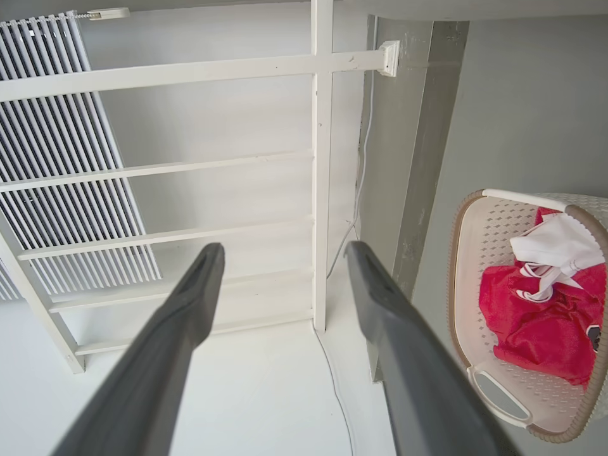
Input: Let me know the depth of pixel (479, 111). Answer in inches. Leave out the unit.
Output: 23.7
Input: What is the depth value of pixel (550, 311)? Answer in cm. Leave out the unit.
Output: 46.2
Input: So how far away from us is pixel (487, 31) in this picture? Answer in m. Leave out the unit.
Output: 0.553
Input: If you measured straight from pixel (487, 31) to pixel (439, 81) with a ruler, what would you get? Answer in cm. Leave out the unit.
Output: 10.9
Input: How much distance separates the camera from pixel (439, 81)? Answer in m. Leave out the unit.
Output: 0.637
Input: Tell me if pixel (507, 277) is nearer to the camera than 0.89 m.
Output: Yes.
